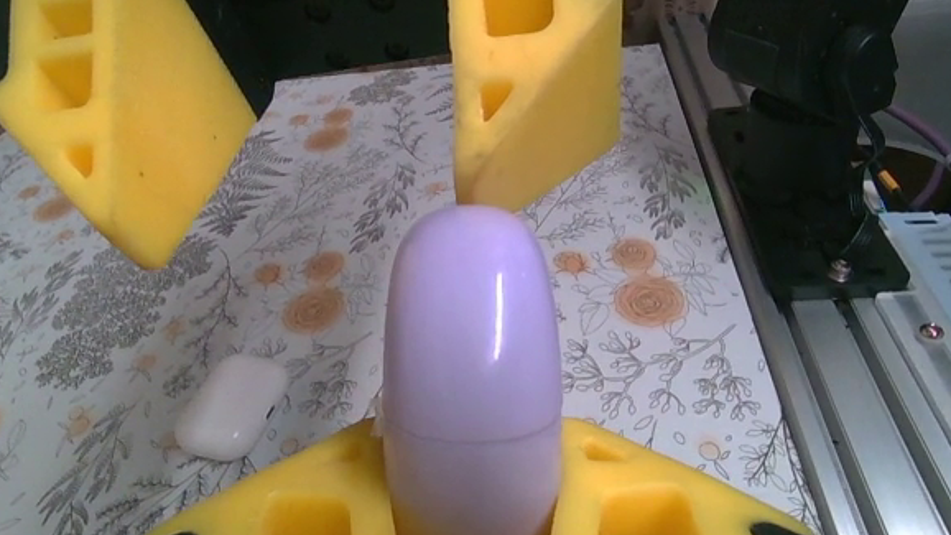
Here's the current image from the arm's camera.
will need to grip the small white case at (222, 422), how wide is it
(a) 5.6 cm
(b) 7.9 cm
a
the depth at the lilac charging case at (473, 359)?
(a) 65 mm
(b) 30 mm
a
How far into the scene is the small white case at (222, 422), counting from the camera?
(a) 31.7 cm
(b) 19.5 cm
a
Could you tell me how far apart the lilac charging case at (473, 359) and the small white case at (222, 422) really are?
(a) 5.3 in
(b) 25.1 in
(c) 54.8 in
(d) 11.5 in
d
